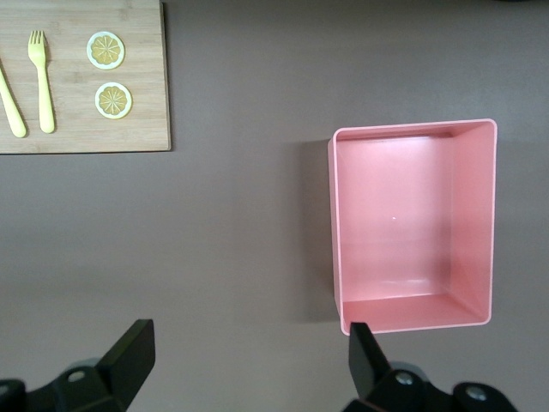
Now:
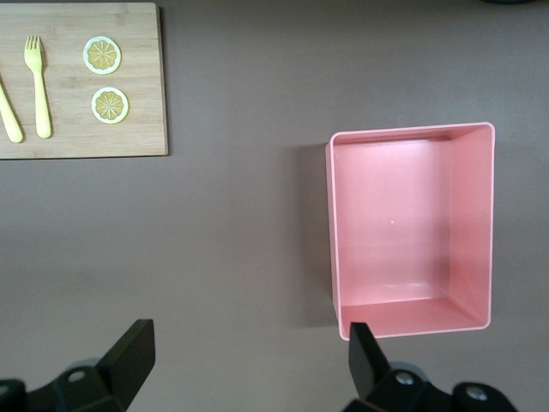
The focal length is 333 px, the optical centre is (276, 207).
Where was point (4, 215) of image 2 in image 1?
[8, 210]
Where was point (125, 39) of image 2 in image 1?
[129, 34]
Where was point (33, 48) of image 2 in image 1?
[36, 43]
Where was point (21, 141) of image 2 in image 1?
[24, 135]
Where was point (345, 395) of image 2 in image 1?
[345, 393]
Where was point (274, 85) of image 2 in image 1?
[277, 81]
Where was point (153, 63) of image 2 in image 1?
[157, 59]
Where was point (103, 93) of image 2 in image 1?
[106, 88]
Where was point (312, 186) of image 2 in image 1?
[314, 182]
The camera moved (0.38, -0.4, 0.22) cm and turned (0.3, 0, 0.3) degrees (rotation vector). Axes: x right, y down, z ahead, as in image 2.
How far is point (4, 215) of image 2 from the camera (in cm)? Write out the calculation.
Match in image 1: (8, 210)
Lens distortion: small
Corrected for the turn = (8, 210) rotated by (-0.3, 0, -0.3) degrees = (8, 213)
Parallax in x = 8 - 4 = 4 px, too small to triangulate
Depth by eye ≈ 57.9 cm
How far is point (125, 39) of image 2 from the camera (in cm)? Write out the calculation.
Match in image 1: (129, 34)
Lens distortion: small
Corrected for the turn = (129, 34) rotated by (-0.3, 0, -0.3) degrees = (128, 37)
Parallax in x = 128 - 125 = 3 px, too small to triangulate
Depth by eye ≈ 53.3 cm
